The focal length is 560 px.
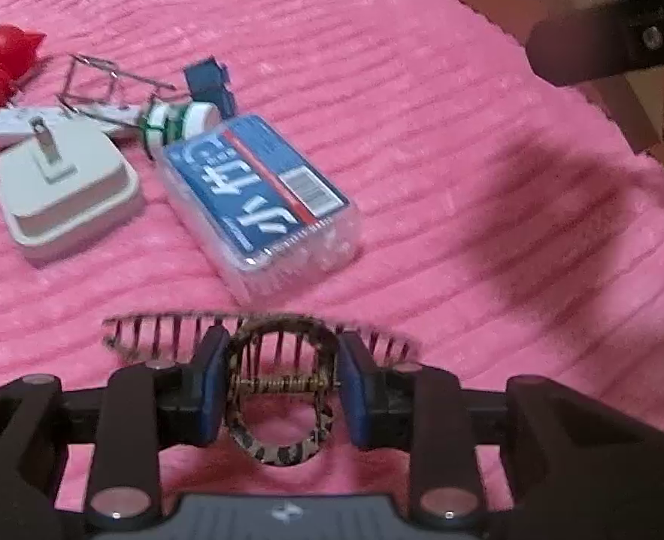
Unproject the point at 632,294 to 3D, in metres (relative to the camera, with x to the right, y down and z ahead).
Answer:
(0.129, 0.013, 0.216)

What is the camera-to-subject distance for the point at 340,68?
0.319 metres

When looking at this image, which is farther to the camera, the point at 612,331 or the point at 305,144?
the point at 305,144

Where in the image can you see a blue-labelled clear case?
(260, 198)

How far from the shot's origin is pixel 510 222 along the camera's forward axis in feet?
0.799

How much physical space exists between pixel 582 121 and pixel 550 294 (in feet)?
0.424

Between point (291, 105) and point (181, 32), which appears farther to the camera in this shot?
point (181, 32)

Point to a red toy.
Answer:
(1, 56)

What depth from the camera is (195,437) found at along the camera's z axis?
10.3 centimetres

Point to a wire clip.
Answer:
(98, 81)

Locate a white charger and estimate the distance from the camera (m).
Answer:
[65, 198], 0.212 m

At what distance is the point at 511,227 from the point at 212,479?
16.3cm

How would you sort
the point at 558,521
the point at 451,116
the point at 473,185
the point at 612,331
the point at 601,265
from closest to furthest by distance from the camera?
the point at 558,521, the point at 612,331, the point at 601,265, the point at 473,185, the point at 451,116

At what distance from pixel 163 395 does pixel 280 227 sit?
107 millimetres

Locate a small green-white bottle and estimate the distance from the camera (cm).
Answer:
(181, 120), 25.1 cm

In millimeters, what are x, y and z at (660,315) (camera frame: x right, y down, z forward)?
(139, 23, 209)

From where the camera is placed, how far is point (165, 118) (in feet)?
0.822

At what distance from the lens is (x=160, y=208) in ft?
0.805

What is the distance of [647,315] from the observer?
0.209 m

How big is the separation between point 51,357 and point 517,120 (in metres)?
0.253

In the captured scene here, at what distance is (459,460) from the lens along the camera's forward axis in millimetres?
75

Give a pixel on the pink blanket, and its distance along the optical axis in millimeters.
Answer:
(377, 51), 331 millimeters

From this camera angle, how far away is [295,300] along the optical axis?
0.696ft
